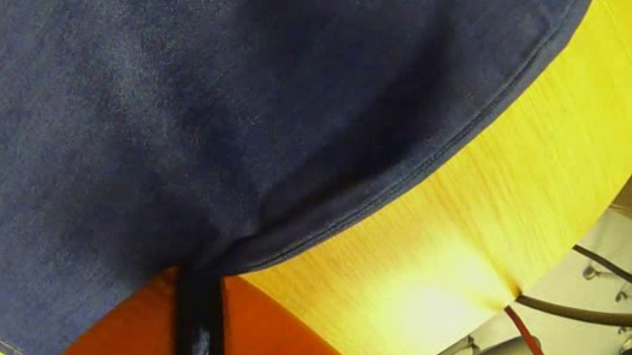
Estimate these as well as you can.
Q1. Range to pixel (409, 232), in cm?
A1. Around 13.3 cm.

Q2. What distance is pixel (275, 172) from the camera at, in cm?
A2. Around 11.7 cm.

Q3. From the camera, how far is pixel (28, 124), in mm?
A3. I'd estimate 96 mm.

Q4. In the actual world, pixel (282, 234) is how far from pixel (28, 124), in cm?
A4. Roughly 9.2 cm in a straight line.

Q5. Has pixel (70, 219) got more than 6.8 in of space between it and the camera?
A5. Nope.

